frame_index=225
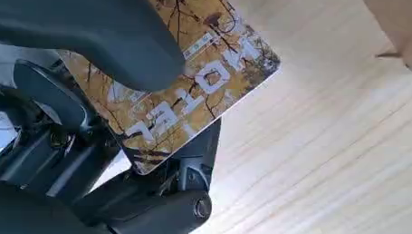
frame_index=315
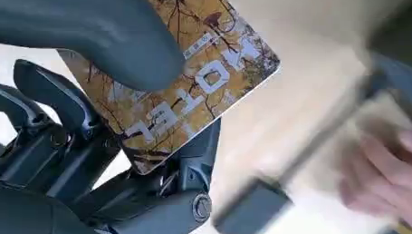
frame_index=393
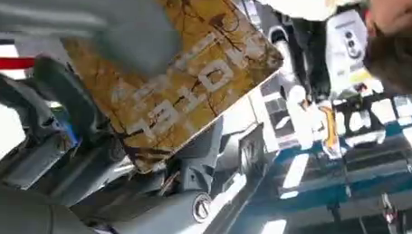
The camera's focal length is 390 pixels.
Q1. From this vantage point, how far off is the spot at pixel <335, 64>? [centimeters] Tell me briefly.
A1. Maybe 188.4 centimeters.

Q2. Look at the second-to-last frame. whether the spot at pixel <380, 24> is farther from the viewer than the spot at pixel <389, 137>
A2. no

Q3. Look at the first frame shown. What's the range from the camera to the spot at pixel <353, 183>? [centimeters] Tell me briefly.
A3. Roughly 21.4 centimeters from the viewpoint.

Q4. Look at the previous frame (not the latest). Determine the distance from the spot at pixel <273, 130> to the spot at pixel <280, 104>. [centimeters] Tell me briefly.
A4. 2.9 centimeters or so.

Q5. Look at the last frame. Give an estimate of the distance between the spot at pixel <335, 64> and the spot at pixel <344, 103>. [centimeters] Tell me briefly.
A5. Just about 25.8 centimeters.

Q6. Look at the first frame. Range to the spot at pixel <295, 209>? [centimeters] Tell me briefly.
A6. Estimated at 22.2 centimeters.

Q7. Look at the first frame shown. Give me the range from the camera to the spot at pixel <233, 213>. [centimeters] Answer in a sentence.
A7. Its depth is about 22.2 centimeters.

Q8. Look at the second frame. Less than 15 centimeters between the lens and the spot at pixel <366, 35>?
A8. no

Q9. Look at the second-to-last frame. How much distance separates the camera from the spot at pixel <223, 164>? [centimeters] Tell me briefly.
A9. Roughly 39.1 centimeters from the viewpoint.

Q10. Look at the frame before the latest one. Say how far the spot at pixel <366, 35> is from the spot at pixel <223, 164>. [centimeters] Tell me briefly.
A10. ~17.5 centimeters

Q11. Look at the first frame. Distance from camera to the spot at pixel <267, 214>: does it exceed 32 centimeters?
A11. no

